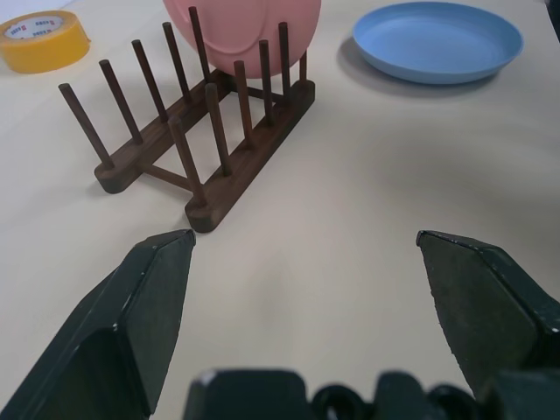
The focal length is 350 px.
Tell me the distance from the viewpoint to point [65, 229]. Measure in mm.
266mm.

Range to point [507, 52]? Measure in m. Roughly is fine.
0.36m.

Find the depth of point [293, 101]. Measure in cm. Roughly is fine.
32cm.

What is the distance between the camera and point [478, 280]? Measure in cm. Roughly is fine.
8cm.

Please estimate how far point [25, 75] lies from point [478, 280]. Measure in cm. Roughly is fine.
54cm.

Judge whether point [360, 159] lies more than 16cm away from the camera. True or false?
True.

